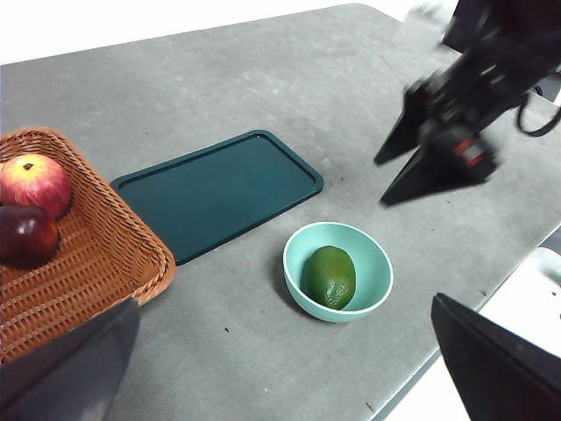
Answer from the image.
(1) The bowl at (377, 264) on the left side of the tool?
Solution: no
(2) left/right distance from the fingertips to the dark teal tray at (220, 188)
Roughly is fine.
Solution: Maybe 0.09 metres to the left.
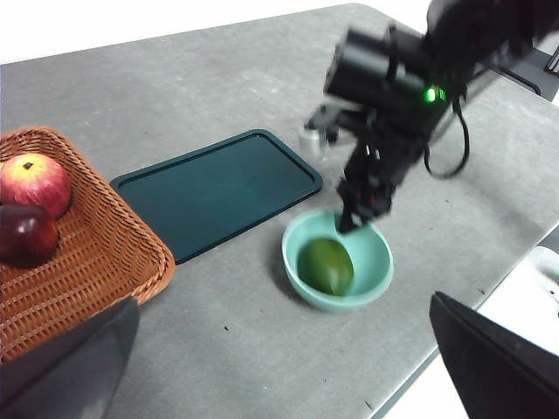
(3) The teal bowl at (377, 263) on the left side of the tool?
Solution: no
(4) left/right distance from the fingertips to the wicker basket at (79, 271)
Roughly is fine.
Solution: Maybe 0.22 metres to the left.
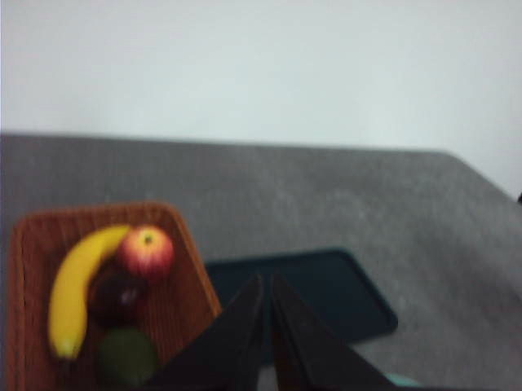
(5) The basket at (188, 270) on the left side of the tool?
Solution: yes
